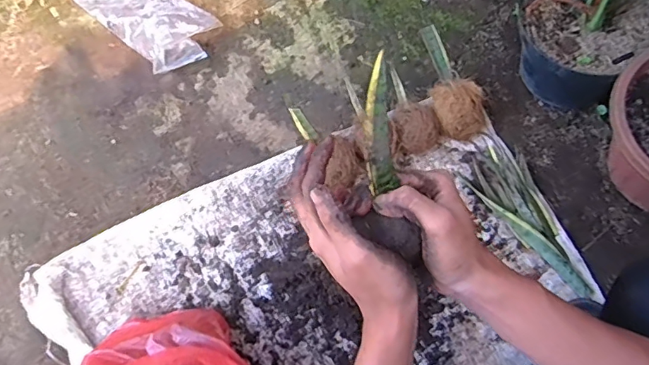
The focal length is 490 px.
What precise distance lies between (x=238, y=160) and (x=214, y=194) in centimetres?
8.8

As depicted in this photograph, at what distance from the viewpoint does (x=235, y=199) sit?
0.996m

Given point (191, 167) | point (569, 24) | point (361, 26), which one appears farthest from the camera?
point (361, 26)

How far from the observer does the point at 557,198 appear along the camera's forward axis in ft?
3.079

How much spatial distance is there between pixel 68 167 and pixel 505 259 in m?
0.905

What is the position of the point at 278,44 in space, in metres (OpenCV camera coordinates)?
(-0.105, -0.324, 1.155)

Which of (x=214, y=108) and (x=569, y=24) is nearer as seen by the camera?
(x=569, y=24)

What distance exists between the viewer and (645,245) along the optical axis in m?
0.880

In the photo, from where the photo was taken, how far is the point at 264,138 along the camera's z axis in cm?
105.1

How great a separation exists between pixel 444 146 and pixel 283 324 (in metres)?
0.471

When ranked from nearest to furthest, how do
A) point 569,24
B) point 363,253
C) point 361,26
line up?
point 363,253
point 569,24
point 361,26

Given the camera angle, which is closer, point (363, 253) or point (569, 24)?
point (363, 253)

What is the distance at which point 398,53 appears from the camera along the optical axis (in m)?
1.111

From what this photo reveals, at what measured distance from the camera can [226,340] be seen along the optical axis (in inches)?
34.16

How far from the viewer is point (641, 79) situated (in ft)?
2.654

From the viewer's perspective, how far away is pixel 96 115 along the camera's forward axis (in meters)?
1.119

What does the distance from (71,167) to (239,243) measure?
40.3 cm

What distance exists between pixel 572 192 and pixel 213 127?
75.6 cm

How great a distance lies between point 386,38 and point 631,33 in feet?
1.654

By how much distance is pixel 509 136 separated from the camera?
3.291 feet

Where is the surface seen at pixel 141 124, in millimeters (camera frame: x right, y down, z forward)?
(-390, -127, 1097)

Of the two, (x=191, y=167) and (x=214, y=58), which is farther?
(x=214, y=58)

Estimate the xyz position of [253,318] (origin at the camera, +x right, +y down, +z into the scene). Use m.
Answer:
(-0.128, 0.250, 0.935)
